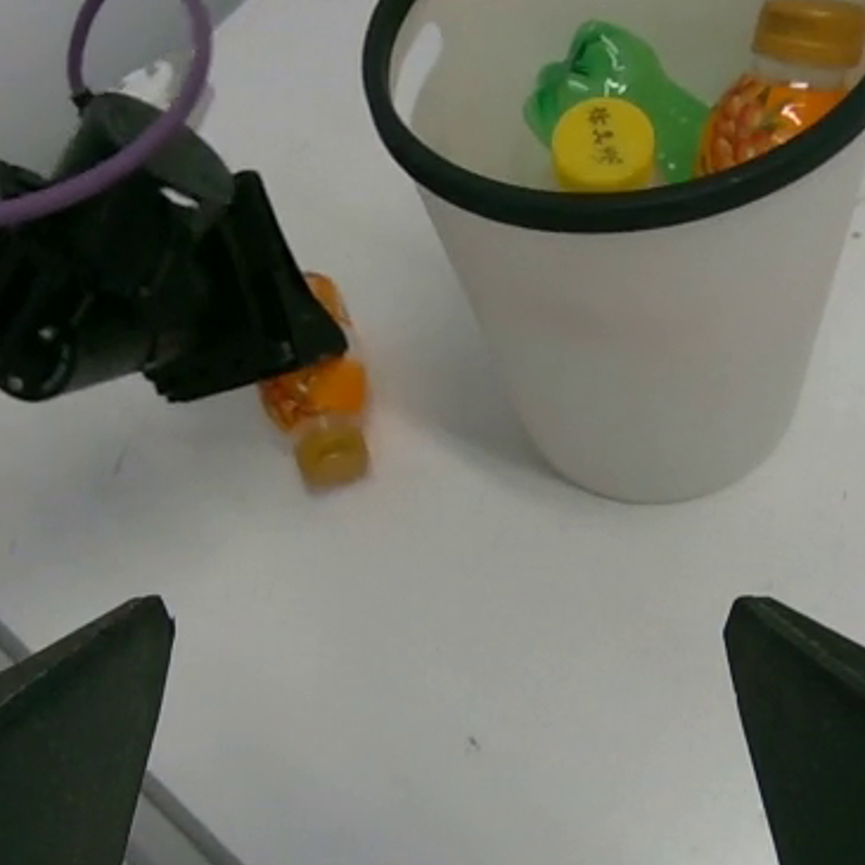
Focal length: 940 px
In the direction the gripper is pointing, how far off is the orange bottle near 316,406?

Approximately 11.1 in.

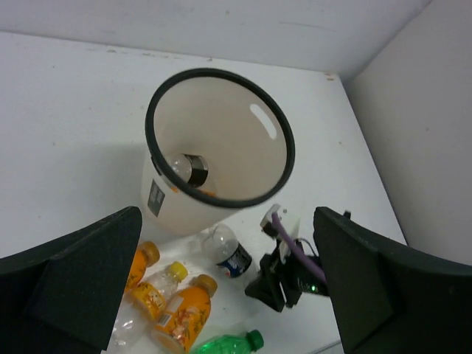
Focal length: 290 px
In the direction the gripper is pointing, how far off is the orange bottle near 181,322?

Approximately 0.8 in.

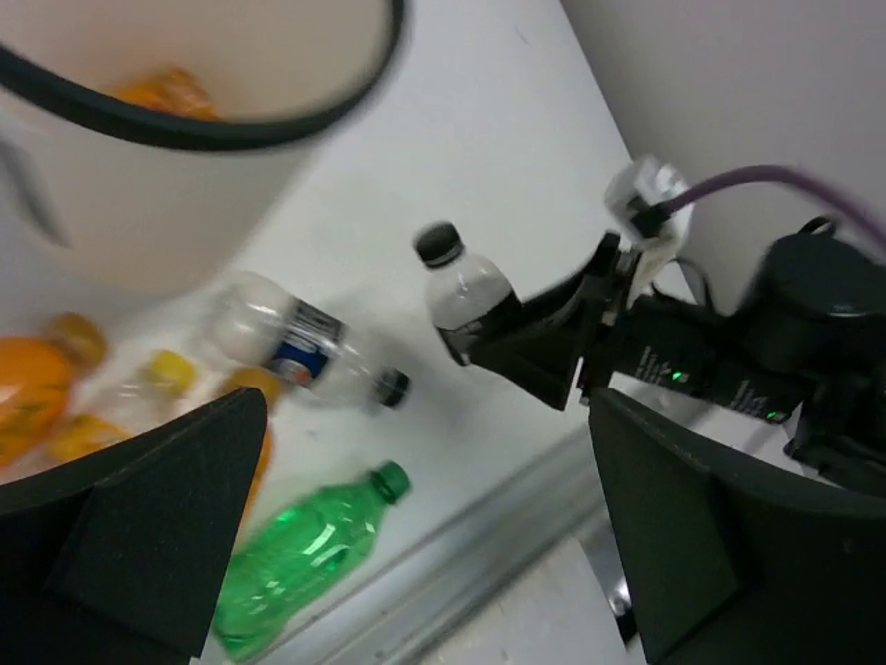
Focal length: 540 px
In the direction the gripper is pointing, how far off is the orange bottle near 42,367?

Approximately 3.8 in.

